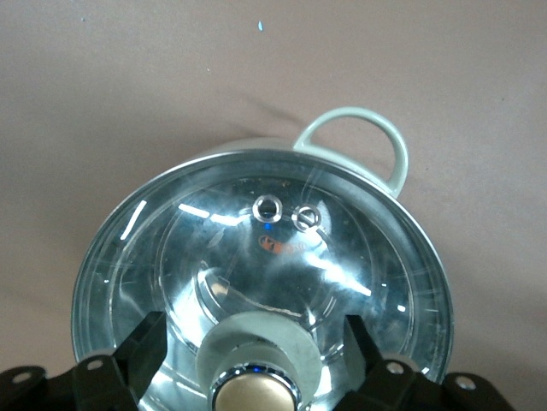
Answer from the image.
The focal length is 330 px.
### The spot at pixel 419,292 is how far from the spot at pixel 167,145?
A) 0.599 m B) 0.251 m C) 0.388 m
B) 0.251 m

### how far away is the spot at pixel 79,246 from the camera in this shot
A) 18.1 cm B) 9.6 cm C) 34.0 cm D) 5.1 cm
C) 34.0 cm

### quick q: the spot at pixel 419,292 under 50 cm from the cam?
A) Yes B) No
A) Yes

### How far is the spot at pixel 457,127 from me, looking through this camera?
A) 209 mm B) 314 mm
B) 314 mm

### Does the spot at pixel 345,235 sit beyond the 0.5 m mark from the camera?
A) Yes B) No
B) No

